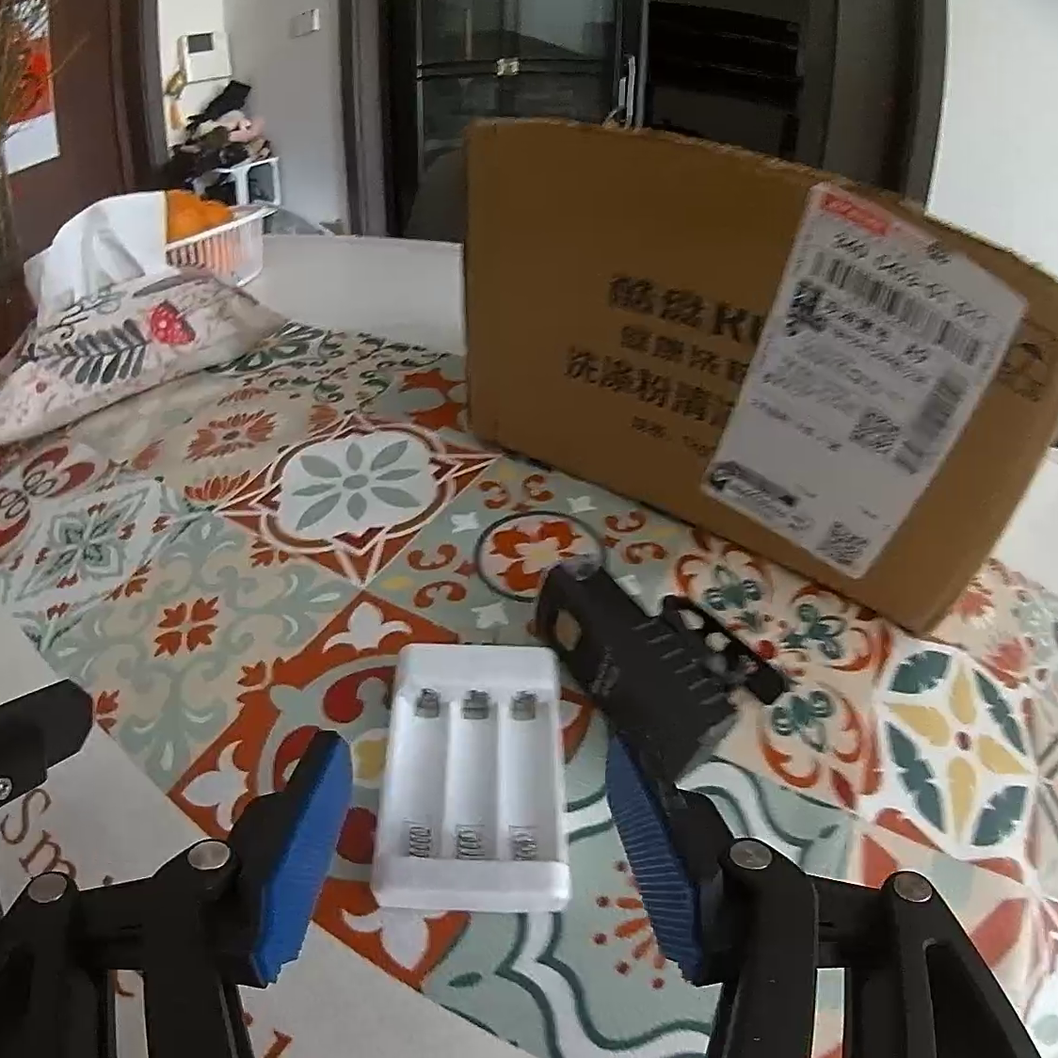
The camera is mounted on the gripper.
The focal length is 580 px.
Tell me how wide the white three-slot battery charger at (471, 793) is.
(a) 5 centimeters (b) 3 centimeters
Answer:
(a) 5 centimeters
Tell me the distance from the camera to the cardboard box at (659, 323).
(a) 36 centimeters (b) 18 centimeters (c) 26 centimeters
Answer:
(b) 18 centimeters
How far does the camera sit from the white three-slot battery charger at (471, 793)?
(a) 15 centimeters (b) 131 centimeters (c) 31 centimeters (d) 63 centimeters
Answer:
(a) 15 centimeters
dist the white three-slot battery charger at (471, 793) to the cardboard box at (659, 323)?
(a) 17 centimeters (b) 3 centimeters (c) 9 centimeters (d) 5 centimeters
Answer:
(a) 17 centimeters
